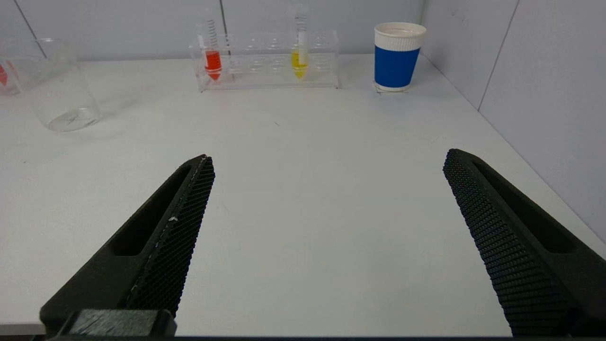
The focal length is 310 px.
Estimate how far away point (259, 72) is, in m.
0.534
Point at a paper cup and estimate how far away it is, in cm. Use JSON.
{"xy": [398, 36], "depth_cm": 44.1}
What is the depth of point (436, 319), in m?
0.215
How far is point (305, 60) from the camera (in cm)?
50.1
